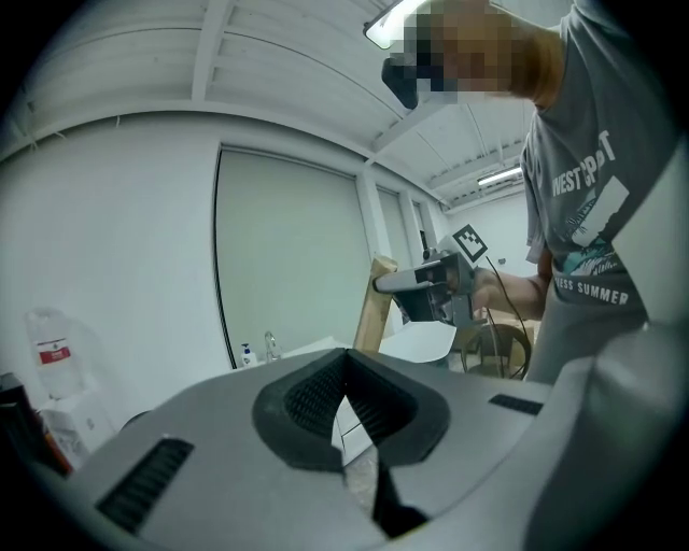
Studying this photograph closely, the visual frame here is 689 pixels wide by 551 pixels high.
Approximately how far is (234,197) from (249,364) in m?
1.18

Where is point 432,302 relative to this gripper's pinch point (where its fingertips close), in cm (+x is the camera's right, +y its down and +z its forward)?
(12.3, -1.0, 11.6)

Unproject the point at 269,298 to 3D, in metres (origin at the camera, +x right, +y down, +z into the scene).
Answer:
(-0.560, 0.181, 1.136)

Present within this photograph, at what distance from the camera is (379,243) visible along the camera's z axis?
1.78 meters

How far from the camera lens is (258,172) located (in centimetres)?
117.6

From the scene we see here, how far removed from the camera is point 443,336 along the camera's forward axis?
1.38 m

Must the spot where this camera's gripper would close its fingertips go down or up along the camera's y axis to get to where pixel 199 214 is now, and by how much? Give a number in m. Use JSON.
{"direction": "up", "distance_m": 0.419}

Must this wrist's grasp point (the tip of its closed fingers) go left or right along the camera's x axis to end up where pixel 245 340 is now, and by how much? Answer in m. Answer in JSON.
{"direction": "left", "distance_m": 0.698}

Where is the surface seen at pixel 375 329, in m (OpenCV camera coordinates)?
(0.046, 0.085, 0.238)

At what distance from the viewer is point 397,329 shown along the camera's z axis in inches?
70.19

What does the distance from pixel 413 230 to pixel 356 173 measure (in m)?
1.23

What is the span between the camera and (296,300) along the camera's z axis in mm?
1264

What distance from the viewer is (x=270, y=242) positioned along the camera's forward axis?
3.915 feet

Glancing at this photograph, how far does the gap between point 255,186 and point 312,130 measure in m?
0.75

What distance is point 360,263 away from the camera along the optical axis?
1.76m

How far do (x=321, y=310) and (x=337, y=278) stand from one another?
1.136 ft

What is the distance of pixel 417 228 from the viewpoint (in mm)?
2374

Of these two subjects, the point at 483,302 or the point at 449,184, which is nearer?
the point at 483,302

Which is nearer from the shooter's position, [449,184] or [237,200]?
[237,200]

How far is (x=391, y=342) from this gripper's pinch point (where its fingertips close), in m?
1.56

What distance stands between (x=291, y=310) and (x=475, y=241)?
123.9cm

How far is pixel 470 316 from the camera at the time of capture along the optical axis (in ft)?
0.64

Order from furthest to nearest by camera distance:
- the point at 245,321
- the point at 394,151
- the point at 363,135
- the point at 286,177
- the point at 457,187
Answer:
the point at 457,187 → the point at 394,151 → the point at 363,135 → the point at 286,177 → the point at 245,321

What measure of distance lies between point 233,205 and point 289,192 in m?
0.51

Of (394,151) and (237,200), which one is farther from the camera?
(394,151)

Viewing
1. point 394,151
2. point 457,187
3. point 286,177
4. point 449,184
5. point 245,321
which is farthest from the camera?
point 457,187

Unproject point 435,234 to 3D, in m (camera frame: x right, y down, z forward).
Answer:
(1.732, -0.774, 2.843)
